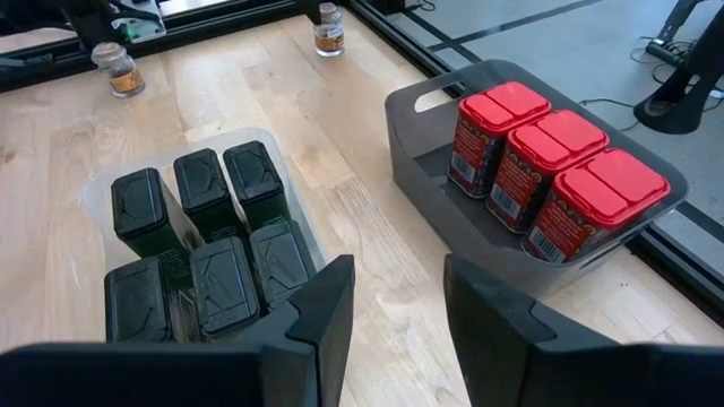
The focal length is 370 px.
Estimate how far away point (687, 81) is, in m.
1.598
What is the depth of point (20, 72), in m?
0.485
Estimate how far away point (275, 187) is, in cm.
24.6
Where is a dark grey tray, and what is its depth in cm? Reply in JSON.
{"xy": [473, 232], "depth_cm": 25.3}
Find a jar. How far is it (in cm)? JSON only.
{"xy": [111, 58], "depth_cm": 44.1}
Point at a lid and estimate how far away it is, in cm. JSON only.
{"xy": [612, 187], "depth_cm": 23.6}
